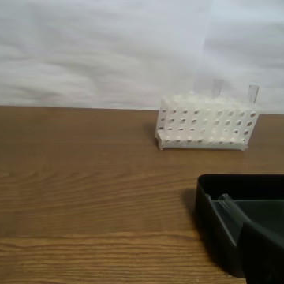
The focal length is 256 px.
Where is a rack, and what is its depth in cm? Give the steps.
Location: (206, 124)
Edges: (157, 120), (256, 121)
Span in pixels = sqrt((256 - 157)^2 + (121 - 120)^2) = 99 px
True span ≈ 18.5 cm
Distance = focal length * true span / span in pixels = 256 * 18.5 / 99 = 47.8 cm
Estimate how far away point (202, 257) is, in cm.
29.1
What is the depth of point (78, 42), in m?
0.551
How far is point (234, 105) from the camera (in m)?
0.472
